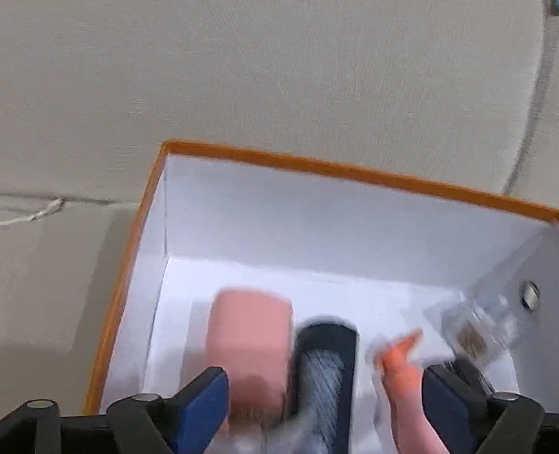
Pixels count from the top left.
- In this photo, does the pink cylinder seen at (x=251, y=339) lie less than 16 cm from the point the shot was taken from? True or false? If something is missing from the image, reply "N/A".
- false
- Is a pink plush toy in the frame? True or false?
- false
- How far into the scene is point (x=452, y=253), counting from the camera? Roughly is fine. Use a full sentence.
- Point (x=452, y=253) sits 36 cm from the camera.
